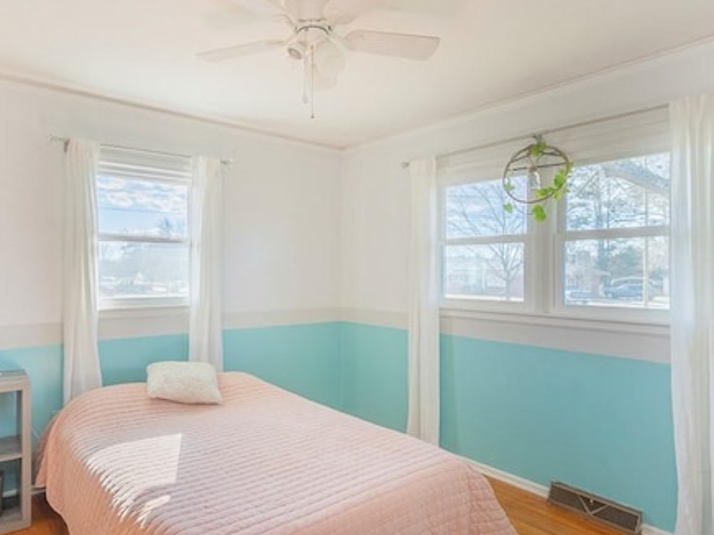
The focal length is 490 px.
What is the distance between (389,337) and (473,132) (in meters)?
1.66

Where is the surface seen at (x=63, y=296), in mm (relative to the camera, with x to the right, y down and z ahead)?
(-1777, 174, 2794)

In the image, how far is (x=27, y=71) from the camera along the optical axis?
2531 millimetres

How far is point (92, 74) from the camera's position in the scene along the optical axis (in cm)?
260

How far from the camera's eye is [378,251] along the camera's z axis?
409 cm

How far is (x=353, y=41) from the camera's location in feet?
6.31

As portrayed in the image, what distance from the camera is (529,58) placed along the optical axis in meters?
2.61

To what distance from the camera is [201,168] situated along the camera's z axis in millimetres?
3365

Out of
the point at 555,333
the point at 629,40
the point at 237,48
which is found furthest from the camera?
the point at 555,333

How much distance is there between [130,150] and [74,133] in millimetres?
334

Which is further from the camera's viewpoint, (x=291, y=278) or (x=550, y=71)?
(x=291, y=278)

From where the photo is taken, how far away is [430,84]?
116 inches

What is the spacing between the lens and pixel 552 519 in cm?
278

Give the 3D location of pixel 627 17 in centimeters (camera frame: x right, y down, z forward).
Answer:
(114, -106, 223)

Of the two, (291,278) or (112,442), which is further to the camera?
(291,278)

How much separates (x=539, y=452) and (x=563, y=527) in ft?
1.53

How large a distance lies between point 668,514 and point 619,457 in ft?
1.02

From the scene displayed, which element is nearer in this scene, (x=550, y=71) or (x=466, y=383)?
(x=550, y=71)

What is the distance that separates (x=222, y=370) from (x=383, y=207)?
1809mm

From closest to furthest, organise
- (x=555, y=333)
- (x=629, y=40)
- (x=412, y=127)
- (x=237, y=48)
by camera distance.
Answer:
1. (x=237, y=48)
2. (x=629, y=40)
3. (x=555, y=333)
4. (x=412, y=127)

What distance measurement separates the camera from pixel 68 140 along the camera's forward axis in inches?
111

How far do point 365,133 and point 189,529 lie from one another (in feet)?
10.3

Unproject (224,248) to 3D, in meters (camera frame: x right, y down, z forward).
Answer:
(-1.01, -0.14, 3.60)
